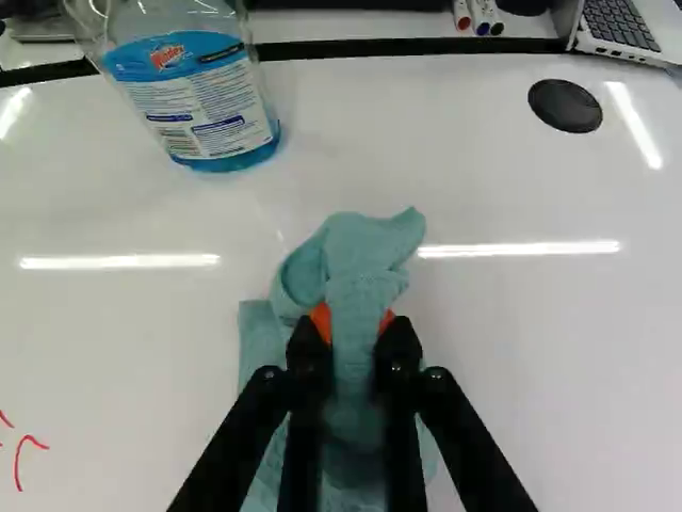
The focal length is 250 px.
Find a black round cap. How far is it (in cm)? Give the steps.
Pixel: (564, 106)
Endpoints: (530, 88), (600, 123)
Size in the image = √((600 − 530)² + (123 − 88)²) = 78 px
True size ≈ 9.0 cm
Depth = focal length × true size ÷ size in the image = 250 × 9.0 ÷ 78 = 28.8 cm
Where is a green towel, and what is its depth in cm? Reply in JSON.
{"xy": [362, 267], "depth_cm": 15.3}
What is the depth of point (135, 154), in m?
0.263
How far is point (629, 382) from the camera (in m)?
0.197
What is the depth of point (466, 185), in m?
0.260
